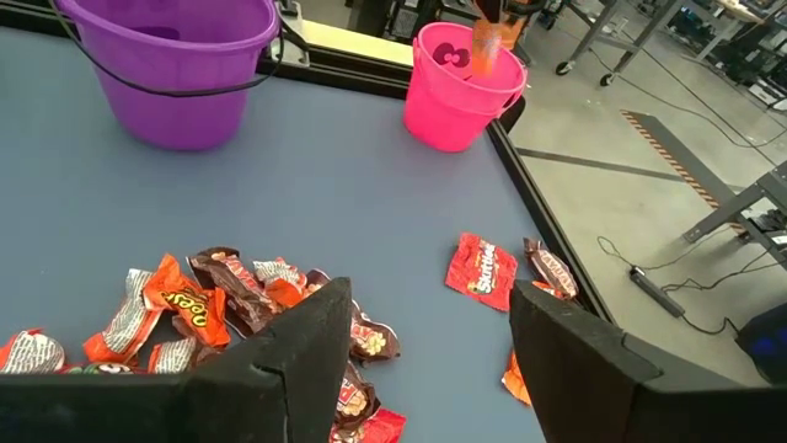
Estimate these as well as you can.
approach-axis distance from the fingertips to the orange wrapper at <174, 293>	5 inches
the orange wrapper at <174, 293> left or right of hand	left
nearest to gripper (the pink basket at <455, 102> | the red packet at <482, 270>)	the red packet
